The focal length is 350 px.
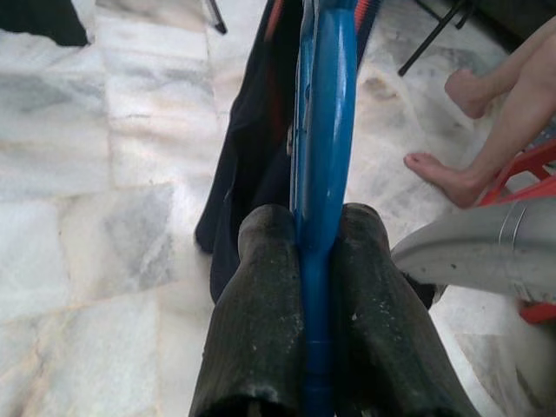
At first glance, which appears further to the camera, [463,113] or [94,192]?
[463,113]

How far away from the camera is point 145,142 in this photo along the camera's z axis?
2.835 ft

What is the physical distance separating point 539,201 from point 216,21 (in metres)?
1.000

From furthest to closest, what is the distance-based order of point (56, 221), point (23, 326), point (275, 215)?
point (56, 221)
point (23, 326)
point (275, 215)

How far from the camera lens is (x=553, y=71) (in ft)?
2.632

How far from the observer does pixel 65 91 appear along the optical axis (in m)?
0.872

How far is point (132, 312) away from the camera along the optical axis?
70.5cm

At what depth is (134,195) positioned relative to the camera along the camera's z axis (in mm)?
805

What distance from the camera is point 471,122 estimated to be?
46.25 inches

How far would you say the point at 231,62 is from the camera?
101.6 cm

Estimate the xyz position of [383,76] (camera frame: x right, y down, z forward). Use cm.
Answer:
(35.7, -46.1, 115.8)

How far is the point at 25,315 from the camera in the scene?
2.176 ft

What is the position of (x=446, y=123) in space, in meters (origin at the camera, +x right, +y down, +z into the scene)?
(0.565, -0.297, 1.145)

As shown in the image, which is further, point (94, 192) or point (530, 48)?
point (530, 48)

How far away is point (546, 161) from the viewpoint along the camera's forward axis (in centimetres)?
96.0

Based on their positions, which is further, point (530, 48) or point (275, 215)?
point (530, 48)

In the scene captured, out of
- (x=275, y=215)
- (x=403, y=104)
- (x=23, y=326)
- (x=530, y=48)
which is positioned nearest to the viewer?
(x=275, y=215)

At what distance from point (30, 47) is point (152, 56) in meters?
0.303

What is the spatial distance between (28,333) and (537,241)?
0.812m

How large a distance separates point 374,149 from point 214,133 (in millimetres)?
475

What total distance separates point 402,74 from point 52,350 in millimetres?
1251

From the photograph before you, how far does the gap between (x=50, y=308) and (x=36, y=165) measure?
1.104 ft

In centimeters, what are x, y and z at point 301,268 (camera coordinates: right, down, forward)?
(0.5, 1.2, 7.3)
